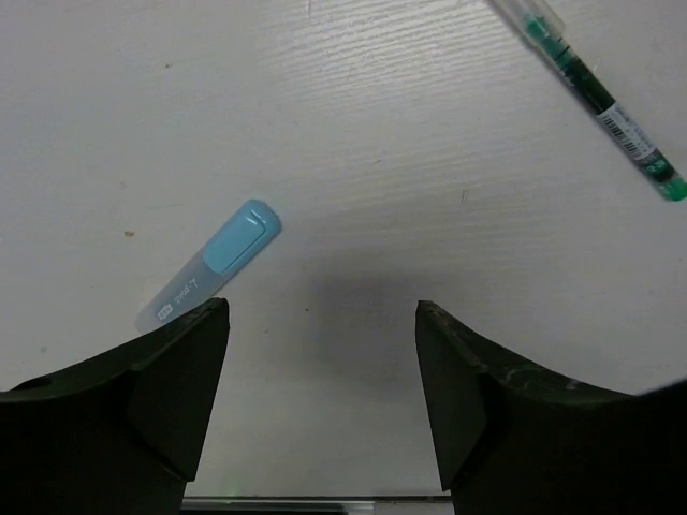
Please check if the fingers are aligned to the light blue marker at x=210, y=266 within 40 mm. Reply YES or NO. NO
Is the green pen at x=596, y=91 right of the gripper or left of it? right
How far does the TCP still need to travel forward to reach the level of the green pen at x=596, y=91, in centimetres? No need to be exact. 10 cm
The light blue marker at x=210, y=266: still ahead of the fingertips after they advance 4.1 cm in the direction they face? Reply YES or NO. YES
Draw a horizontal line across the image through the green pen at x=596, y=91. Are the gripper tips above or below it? below
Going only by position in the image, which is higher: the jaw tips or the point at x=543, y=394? the jaw tips
